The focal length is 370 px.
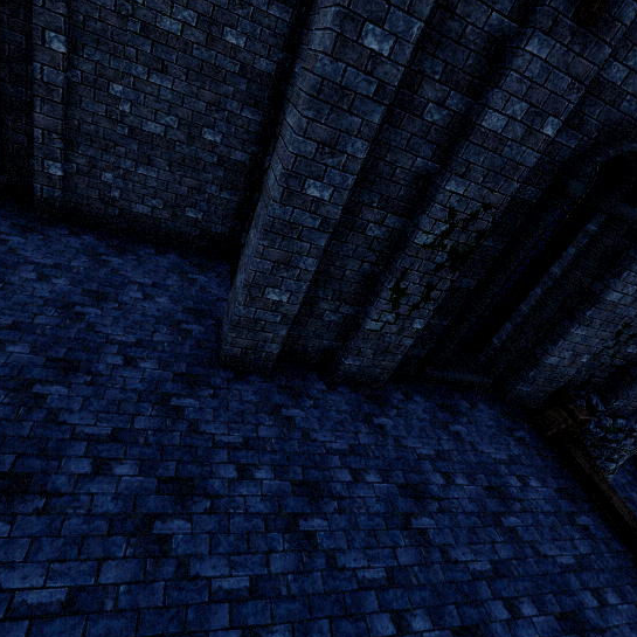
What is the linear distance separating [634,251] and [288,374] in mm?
5775

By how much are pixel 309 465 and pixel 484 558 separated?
239 cm

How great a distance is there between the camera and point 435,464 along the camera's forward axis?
5.71 meters

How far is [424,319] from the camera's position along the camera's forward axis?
5790 millimetres

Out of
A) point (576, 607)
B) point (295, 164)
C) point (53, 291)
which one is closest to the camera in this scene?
point (295, 164)

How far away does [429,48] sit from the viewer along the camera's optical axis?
3730 millimetres

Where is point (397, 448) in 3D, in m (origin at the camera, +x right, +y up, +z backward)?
(1.16, -1.89, -5.68)

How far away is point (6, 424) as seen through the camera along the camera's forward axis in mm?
3783

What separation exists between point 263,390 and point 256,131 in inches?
181

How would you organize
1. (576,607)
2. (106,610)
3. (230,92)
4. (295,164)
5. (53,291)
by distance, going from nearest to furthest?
(106,610) < (295,164) < (576,607) < (53,291) < (230,92)

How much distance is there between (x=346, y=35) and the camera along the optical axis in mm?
3272

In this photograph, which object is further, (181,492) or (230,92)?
(230,92)

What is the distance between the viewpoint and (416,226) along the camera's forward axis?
4807 mm

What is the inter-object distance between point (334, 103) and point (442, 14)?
1.37 metres

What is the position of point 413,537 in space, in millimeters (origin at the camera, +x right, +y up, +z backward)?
(1115, -2583, -4658)

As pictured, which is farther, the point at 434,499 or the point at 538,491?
the point at 538,491

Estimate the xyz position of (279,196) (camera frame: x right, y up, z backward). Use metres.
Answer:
(-0.44, 1.37, -4.10)

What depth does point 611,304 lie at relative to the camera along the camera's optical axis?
21.2ft

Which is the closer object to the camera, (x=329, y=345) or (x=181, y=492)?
(x=181, y=492)

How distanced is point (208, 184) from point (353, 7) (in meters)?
4.54

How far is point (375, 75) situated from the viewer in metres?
3.53

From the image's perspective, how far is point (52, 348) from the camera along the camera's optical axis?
15.3 feet

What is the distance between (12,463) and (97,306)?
2527mm
